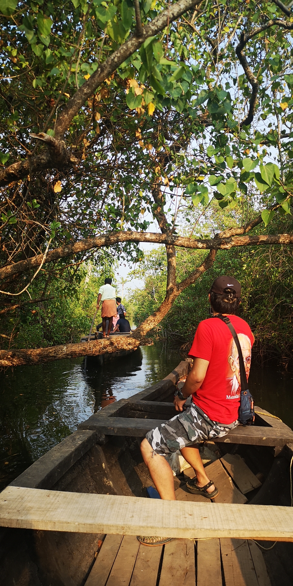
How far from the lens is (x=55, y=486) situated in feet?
7.32

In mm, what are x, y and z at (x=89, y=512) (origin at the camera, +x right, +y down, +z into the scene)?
(-223, 858, 1468)

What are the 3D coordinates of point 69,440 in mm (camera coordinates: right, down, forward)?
(-524, 1003, 2553)

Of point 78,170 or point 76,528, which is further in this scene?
point 78,170

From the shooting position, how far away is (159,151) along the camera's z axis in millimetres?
5574

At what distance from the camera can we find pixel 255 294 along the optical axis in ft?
33.6

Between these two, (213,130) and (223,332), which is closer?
(223,332)

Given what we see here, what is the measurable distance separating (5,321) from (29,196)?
2634 millimetres

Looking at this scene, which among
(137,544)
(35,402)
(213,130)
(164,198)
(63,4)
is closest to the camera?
(137,544)

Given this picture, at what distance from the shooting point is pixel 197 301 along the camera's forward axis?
13.6 meters

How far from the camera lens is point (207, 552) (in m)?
2.22

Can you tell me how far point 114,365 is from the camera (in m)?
12.8

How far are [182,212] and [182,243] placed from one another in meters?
3.09

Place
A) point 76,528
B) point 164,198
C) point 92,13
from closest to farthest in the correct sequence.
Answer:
point 76,528 < point 92,13 < point 164,198

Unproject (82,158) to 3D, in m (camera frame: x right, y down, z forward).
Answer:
(-0.77, -1.62, 4.50)

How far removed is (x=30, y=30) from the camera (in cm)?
240

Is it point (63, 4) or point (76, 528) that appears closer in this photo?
point (76, 528)

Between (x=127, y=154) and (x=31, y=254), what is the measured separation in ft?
6.91

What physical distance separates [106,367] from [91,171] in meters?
7.74

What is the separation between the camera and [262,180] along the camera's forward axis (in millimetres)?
2598

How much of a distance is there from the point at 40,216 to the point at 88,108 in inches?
71.9

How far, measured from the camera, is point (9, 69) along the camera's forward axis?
14.2 feet

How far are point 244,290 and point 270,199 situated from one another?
7353 mm
